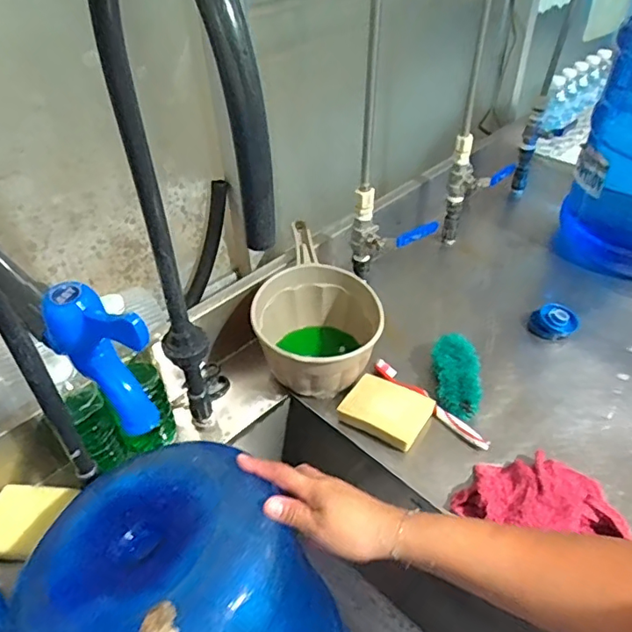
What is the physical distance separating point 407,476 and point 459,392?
0.129 m

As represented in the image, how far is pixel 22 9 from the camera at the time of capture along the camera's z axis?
0.549 metres

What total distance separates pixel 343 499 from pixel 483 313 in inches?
24.51

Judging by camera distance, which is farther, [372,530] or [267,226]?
[372,530]

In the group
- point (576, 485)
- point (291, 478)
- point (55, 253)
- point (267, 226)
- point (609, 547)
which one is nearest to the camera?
point (267, 226)

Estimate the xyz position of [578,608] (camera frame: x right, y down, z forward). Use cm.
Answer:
(18.6, 20.7, 37.9)

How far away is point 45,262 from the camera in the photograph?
2.200 ft

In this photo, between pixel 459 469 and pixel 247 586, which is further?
pixel 459 469

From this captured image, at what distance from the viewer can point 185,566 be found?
43.5cm

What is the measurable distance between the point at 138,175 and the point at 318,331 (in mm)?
409

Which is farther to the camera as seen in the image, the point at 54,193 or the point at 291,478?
the point at 54,193

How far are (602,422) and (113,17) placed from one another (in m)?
0.690

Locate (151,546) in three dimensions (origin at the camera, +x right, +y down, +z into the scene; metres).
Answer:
(-0.144, 0.201, 0.468)

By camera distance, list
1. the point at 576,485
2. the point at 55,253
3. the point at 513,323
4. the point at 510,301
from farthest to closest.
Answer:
the point at 510,301 > the point at 513,323 > the point at 55,253 > the point at 576,485

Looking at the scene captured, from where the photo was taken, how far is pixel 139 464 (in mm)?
556

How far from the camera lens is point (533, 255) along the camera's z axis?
0.947 metres

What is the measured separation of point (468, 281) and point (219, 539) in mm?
697

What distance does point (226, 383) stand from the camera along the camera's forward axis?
29.72 inches

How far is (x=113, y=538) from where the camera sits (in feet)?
1.579

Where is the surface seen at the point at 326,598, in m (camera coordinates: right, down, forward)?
(0.012, 0.311, 0.591)

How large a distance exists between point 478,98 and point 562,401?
2.421ft

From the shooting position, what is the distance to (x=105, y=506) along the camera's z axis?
1.696ft

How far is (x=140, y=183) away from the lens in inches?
18.46
